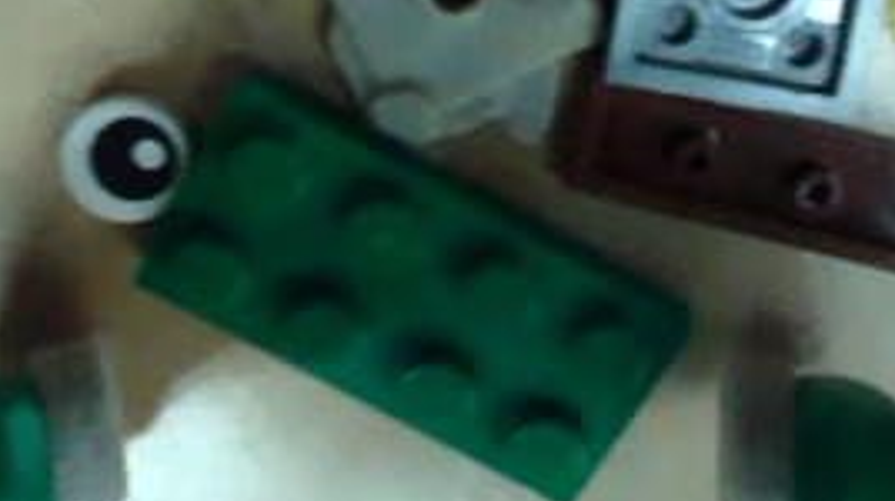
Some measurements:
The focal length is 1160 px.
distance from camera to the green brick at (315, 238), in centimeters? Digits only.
8.2
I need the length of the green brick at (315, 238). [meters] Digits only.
0.036
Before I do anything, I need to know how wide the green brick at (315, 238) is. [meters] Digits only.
0.017
